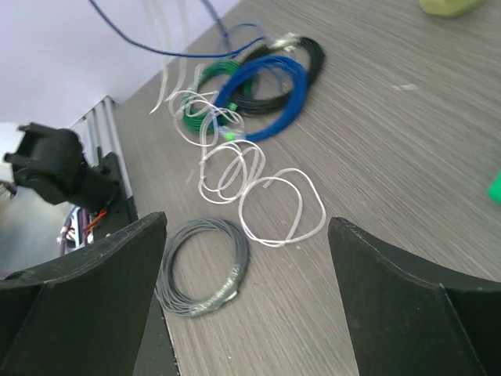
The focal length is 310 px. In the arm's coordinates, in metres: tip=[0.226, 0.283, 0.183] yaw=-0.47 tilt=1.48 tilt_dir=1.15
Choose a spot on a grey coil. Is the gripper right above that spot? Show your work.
Grey coil: at (174, 301)
Going straight down, the gripper lands at: (330, 301)
Error right in the image ≈ -0.171 m
Error up in the image ≈ 0.016 m
Image right, in the arm's axes = (cos(yaw), sin(yaw)) = (cos(-0.47), sin(-0.47)) = (0.892, -0.453)
Image up, in the arm's axes = (-sin(yaw), cos(yaw)) = (0.453, 0.892)
Move = error right * image right + error up * image up = -0.171 * (0.892, -0.453) + 0.016 * (0.453, 0.892) = (-0.145, 0.092) m
New position = tip + move = (0.226, 0.283) + (-0.145, 0.092) = (0.081, 0.375) m
Distance to move = sqrt((-0.145)^2 + 0.092^2) = 0.172 m
Lined up (within 0.02 m)? 0.172 >= 0.02, so no
